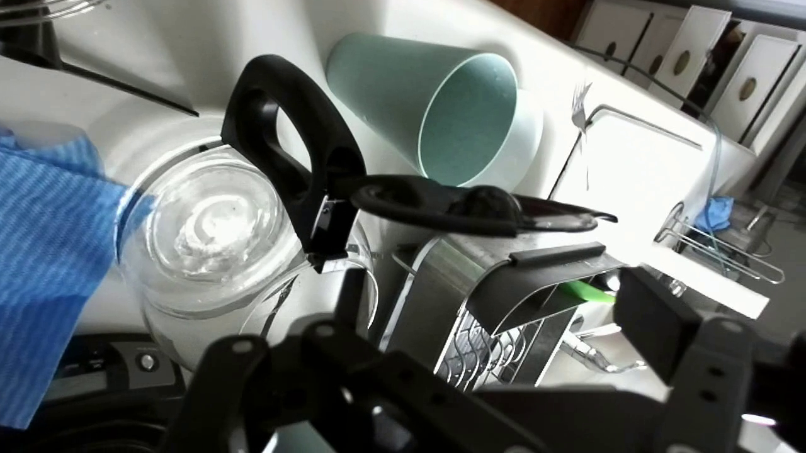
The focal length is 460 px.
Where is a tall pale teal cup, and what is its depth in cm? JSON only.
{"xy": [429, 93], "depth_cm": 26.3}
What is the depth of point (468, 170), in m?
0.328
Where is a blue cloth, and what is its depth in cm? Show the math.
Position in the image: (718, 209)
Edges: (711, 232), (716, 197)
Span in the image = sqrt((716 - 711)^2 + (232 - 197)^2) = 35 px
Actual span ≈ 10.8 cm
Distance = focal length * actual span / span in the image = 460 * 10.8 / 35 = 141.9 cm
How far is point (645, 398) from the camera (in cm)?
9.3
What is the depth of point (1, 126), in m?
0.248
